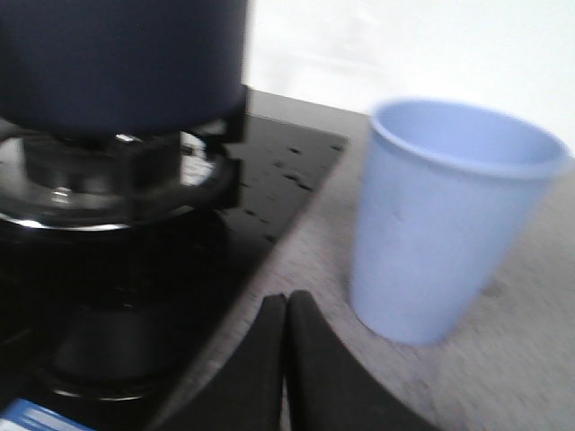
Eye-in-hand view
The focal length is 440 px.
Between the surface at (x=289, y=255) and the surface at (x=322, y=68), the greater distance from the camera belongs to the surface at (x=322, y=68).
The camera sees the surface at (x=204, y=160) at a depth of 34 centimetres.
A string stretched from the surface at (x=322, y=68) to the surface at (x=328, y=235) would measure 30 centimetres.
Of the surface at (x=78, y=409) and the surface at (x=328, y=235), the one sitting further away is the surface at (x=328, y=235).
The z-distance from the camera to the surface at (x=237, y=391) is 7 centimetres.
